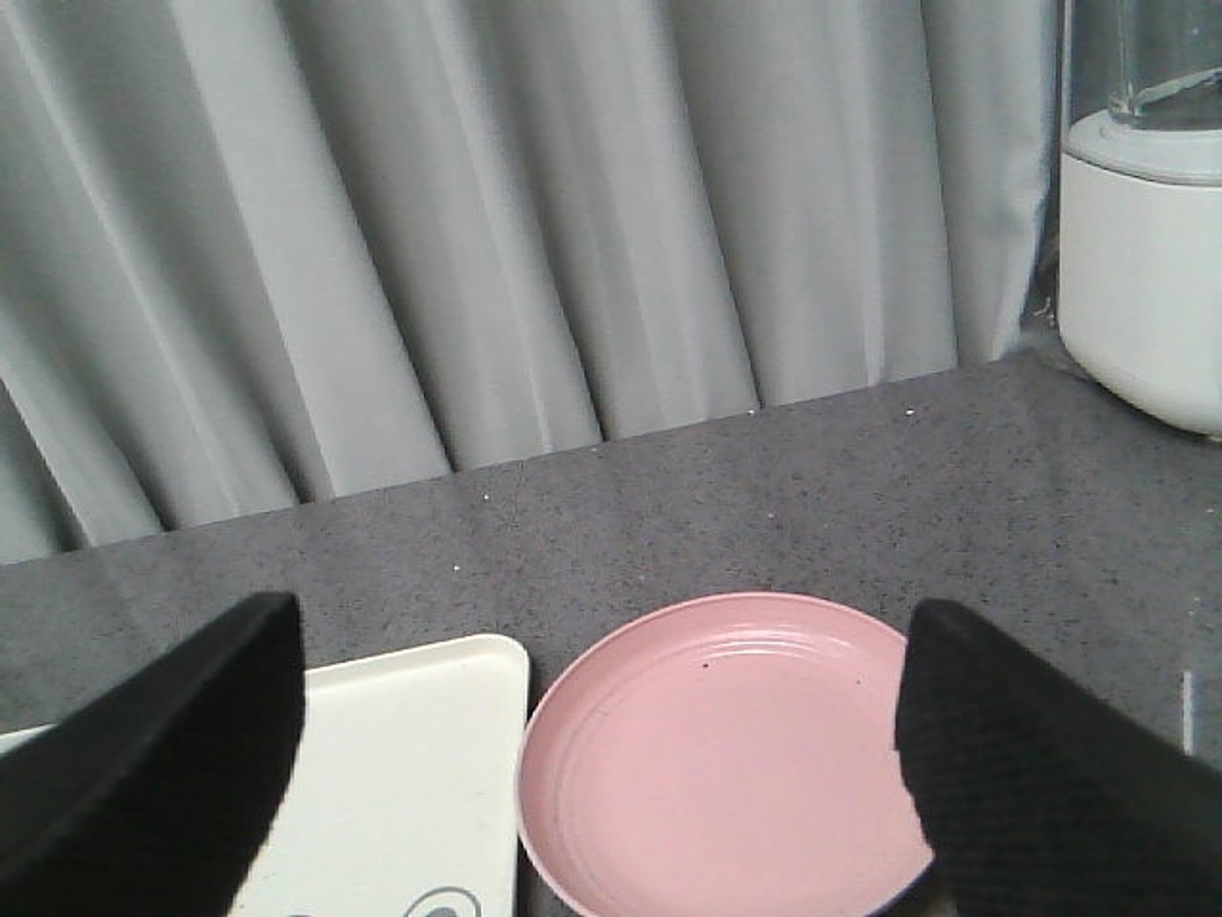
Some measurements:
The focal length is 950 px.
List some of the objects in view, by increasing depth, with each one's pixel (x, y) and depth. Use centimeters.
1. pink plate: [730, 755], 44.3 cm
2. white cutting board: [400, 801], 46.7 cm
3. white kitchen appliance: [1140, 304], 56.7 cm
4. gray curtain: [256, 255], 69.5 cm

